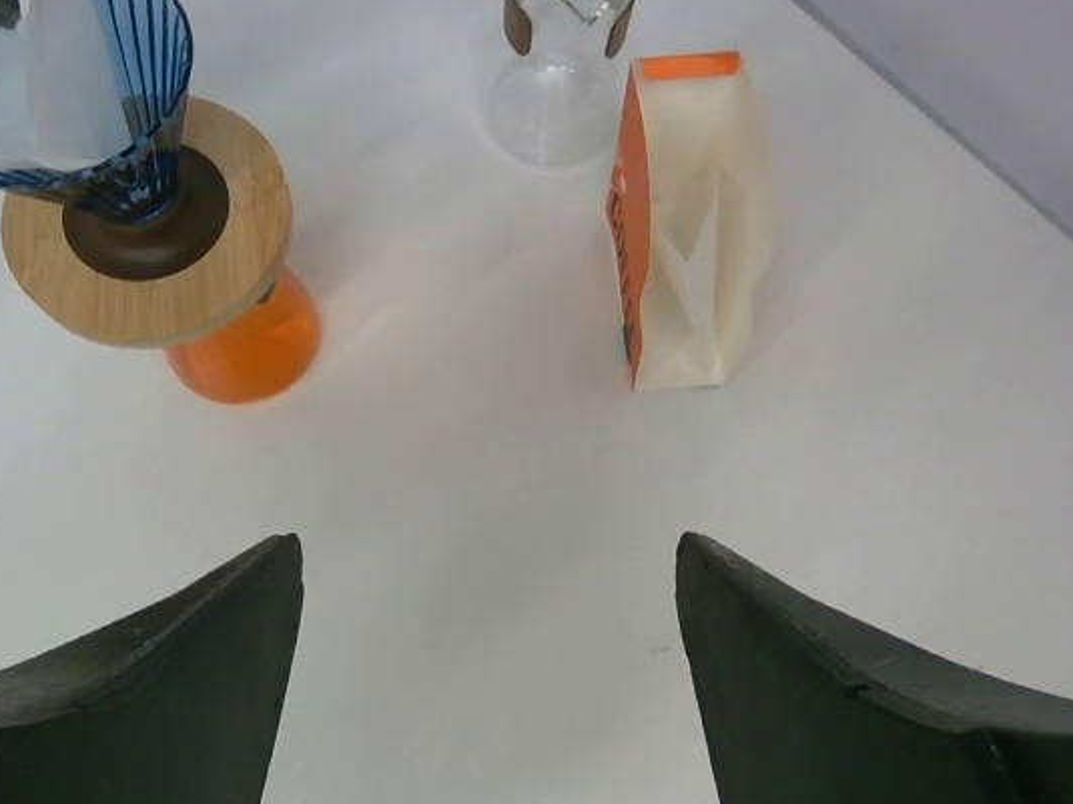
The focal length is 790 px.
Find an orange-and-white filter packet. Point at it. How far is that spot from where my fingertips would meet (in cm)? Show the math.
Where the fingertips would meet: at (485, 551), depth ≈ 14.9 cm
Orange-and-white filter packet: at (690, 197), depth ≈ 37.6 cm
Forward = object depth - fingertip depth = 37.6 - 14.9 = 22.7 cm
Right of the fingertips ≈ 9.7 cm
Down from the fingertips ≈ -14.4 cm
Total distance = √(forward² + right² + down²) = √(22.7² + 9.7² + (-14.4)²) = 28.6 cm
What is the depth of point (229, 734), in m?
0.11
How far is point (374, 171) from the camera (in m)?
0.50
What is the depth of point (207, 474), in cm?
44.0
